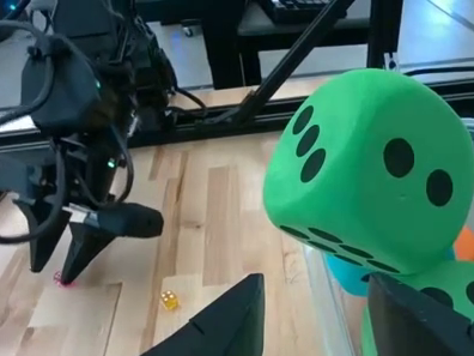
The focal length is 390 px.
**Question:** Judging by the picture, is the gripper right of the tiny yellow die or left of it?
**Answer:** right

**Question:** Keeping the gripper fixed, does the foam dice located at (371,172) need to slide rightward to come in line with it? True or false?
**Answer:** false

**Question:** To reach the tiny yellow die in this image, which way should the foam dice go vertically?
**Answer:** down

